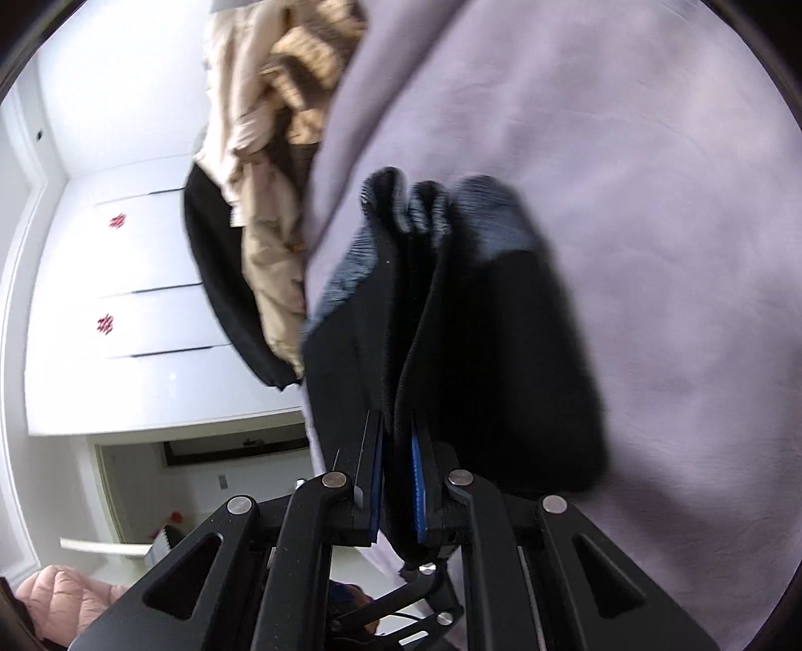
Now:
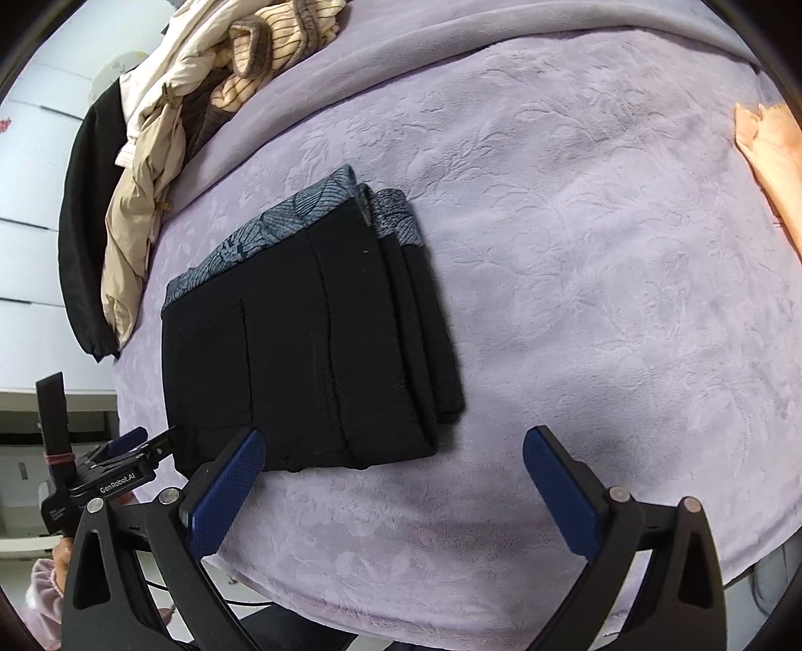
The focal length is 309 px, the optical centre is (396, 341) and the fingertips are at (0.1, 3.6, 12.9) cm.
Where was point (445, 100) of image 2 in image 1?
[490, 43]
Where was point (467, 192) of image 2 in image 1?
[571, 148]
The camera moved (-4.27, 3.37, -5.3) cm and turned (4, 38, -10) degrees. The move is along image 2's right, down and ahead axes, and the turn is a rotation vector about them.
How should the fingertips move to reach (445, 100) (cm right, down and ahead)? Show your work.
Same point in image 1: (490, 43)
Lens distortion: too large to triangulate
Estimated depth ≈ 20.4 cm
Right of the camera ≈ 4.2 cm
Down from the camera ≈ -20.8 cm
Offset = (right, down, depth) - fingertips = (4.2, -20.8, 20.4) - (0.1, 3.6, 12.9) = (4.1, -24.4, 7.5) cm
Between the fingers? no
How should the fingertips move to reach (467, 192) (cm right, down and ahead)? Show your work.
Same point in image 1: (571, 148)
Lens distortion: too large to triangulate
Estimated depth ≈ 20.4 cm
Right of the camera ≈ 5.2 cm
Down from the camera ≈ -11.0 cm
Offset = (right, down, depth) - fingertips = (5.2, -11.0, 20.4) - (0.1, 3.6, 12.9) = (5.1, -14.6, 7.5) cm
Between the fingers? no
